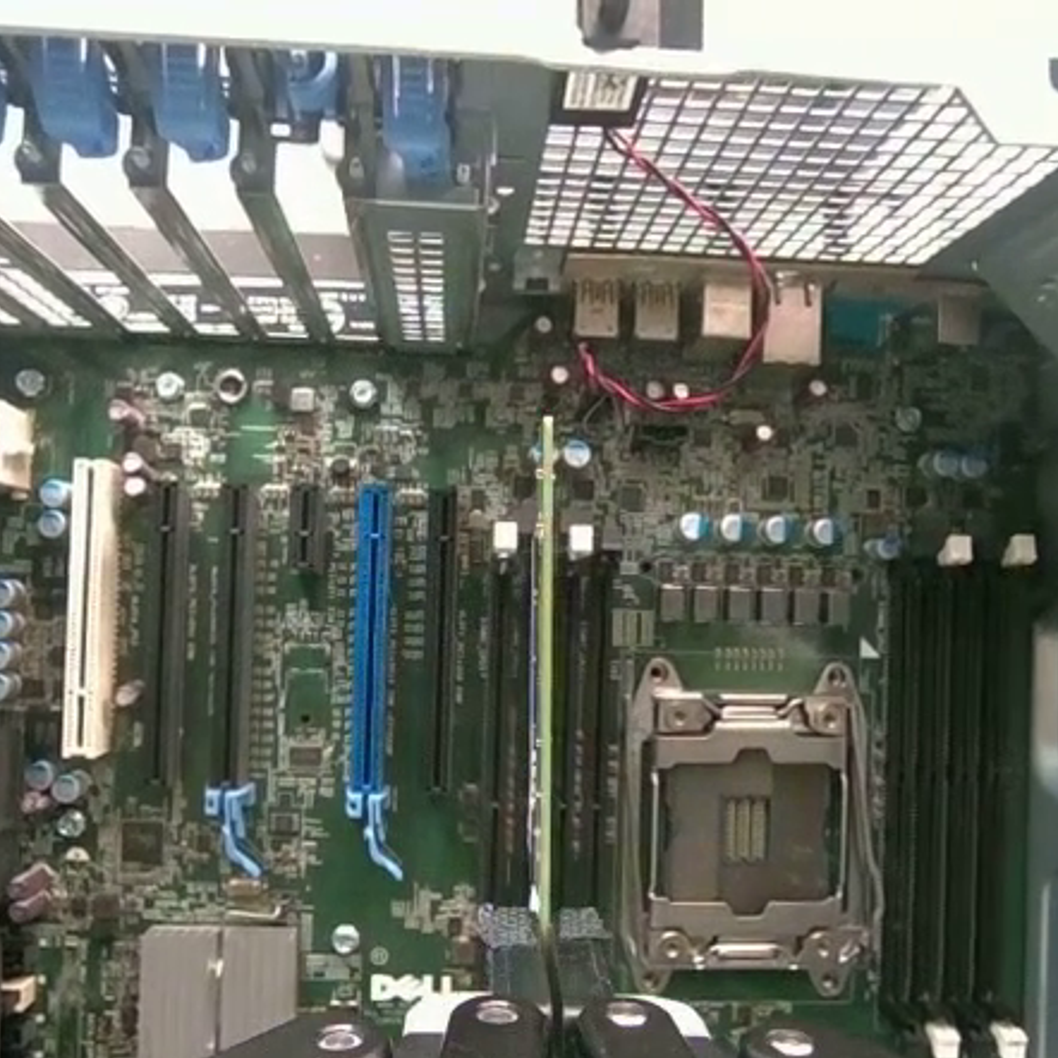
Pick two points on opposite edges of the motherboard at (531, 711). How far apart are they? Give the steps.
Physical span ≈ 29.2 cm
Opposite edges: (29, 734), (988, 692)
Span in the image = √((988 − 29)² + (734 − 692)²) = 960 px
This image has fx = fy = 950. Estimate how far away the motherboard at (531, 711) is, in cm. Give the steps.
Distance = focal length × physical span / span in the image = 950 × 29.2 / 960 = 28.9 cm
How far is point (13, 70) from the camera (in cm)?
16.6
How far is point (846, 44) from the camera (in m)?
0.14
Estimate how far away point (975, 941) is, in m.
0.29
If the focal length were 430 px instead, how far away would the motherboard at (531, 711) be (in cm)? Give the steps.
Distance = focal length × physical span / span in the image = 430 × 29.2 / 960 = 13.1 cm
